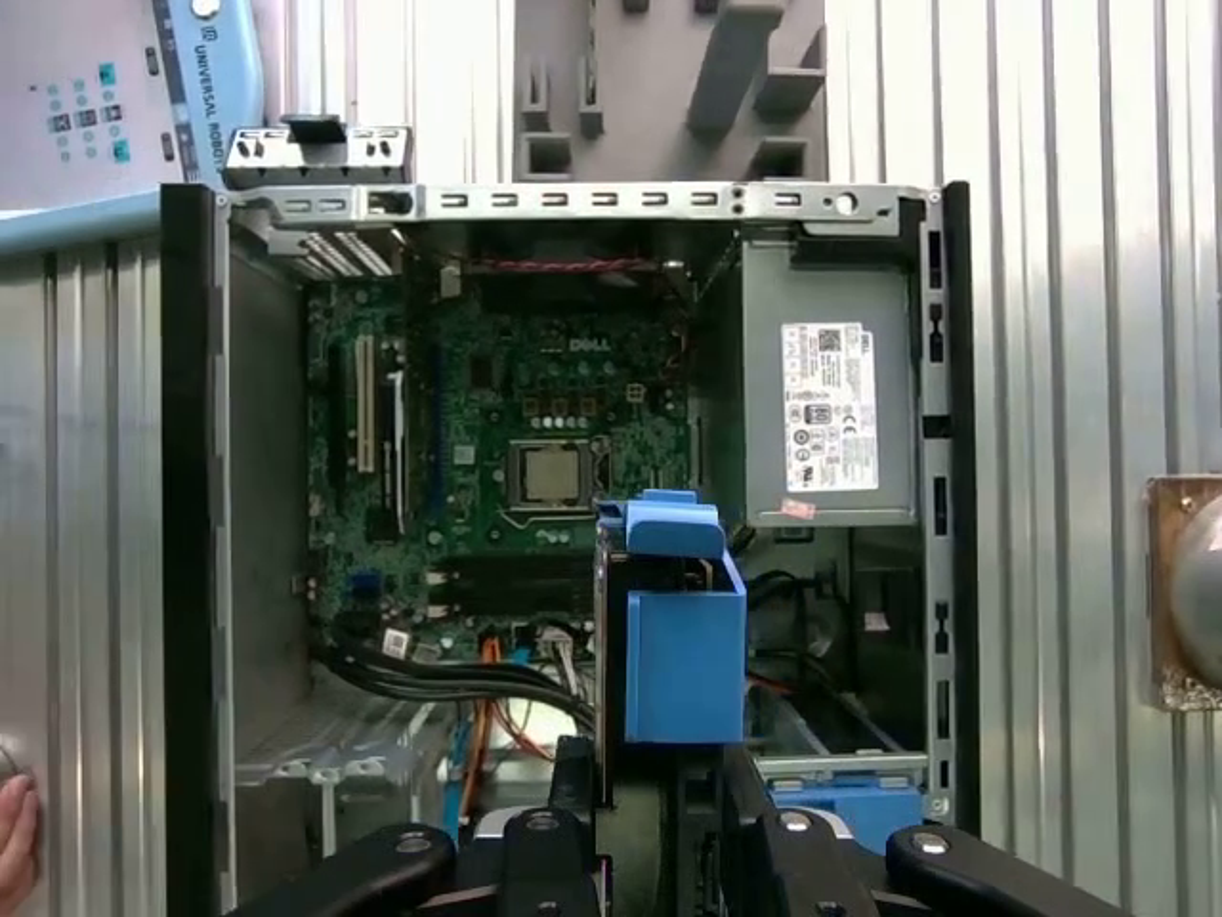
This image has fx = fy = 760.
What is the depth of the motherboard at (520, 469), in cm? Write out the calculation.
True span ≈ 24.1 cm
Edge pixels: (310, 469), (688, 469)
Span in pixels = 688 - 310 = 378 px
Distance from the camera = focal length * true span / span in pixels = 760 * 24.1 / 378 = 48.5 cm
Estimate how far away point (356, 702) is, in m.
0.459
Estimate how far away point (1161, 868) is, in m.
0.512
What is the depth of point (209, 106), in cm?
46.0
